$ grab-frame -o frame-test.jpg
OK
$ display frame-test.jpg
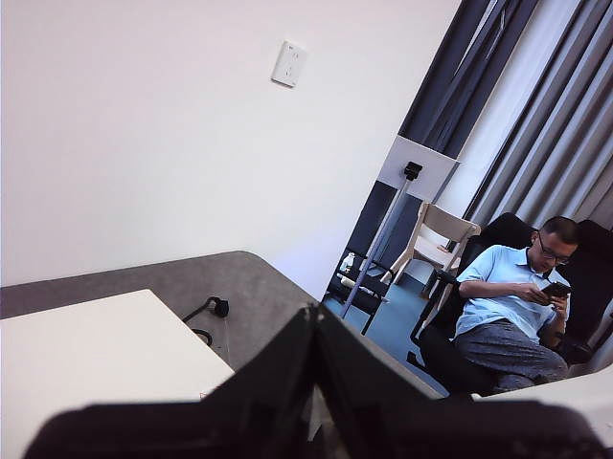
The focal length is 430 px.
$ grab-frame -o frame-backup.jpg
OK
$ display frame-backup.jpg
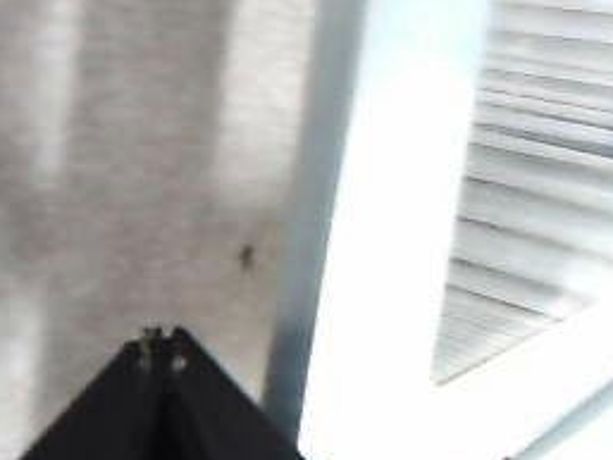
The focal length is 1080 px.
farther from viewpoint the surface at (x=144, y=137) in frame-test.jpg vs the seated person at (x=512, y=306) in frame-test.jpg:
The seated person at (x=512, y=306) in frame-test.jpg.
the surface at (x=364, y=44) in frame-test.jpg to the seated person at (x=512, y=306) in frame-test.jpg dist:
1.304 m.
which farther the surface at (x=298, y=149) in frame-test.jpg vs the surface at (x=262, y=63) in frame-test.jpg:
The surface at (x=298, y=149) in frame-test.jpg.
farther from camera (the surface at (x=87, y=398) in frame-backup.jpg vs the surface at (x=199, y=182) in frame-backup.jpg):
The surface at (x=199, y=182) in frame-backup.jpg.
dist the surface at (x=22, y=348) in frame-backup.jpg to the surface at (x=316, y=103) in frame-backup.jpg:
0.052 m.
